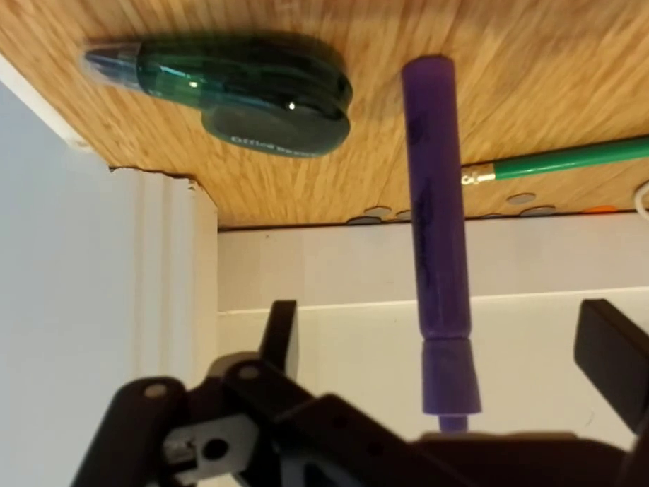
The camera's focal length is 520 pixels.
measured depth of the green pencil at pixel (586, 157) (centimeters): 24.7
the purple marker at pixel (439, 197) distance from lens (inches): 6.4
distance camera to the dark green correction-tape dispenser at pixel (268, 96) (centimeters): 15.7
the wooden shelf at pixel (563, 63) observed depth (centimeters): 18.1
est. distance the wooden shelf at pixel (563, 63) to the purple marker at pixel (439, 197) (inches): 2.8
